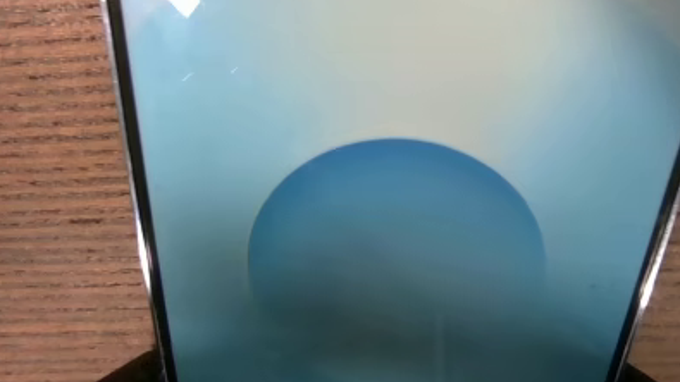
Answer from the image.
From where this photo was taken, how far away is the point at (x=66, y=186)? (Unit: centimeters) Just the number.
8.6
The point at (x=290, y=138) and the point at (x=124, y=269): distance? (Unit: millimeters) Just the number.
40
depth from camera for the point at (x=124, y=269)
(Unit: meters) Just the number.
0.092
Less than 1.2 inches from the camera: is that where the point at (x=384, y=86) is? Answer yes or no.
No.
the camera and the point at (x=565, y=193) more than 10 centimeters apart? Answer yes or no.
No.
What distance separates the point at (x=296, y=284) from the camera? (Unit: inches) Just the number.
3.1
